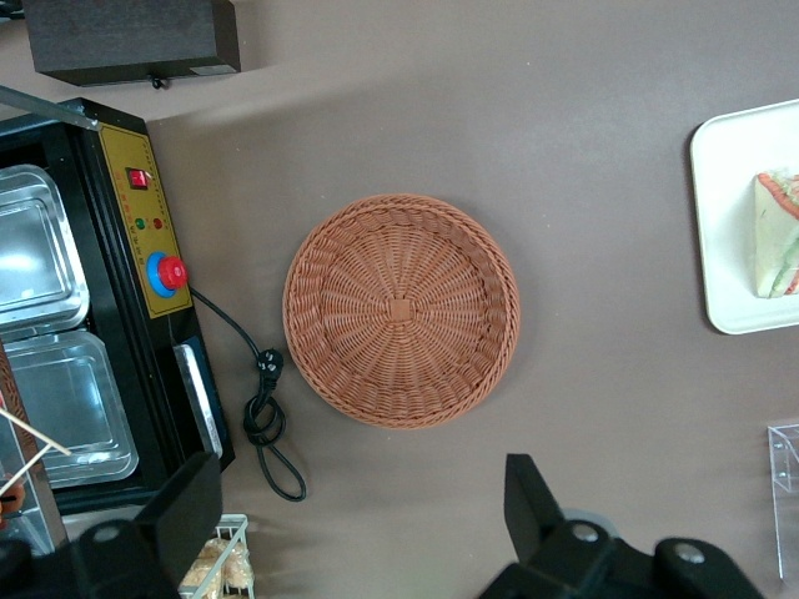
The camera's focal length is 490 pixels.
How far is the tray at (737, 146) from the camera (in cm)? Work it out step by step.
Actual size ~ 26.5 cm
Edge pixels: (744, 111), (744, 332)
Size in the image = 332 - 111 = 221 px
Depth = focal length * actual size / size in the image = 490 * 26.5 / 221 = 58.8 cm
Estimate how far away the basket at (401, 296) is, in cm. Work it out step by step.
Actual size ~ 28.8 cm
Edge pixels: (284, 311), (518, 311)
Size in the image = 518 - 284 = 234 px
Depth = focal length * actual size / size in the image = 490 * 28.8 / 234 = 60.3 cm
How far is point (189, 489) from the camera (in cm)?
12.6
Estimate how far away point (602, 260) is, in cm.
60.9
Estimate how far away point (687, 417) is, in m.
0.632
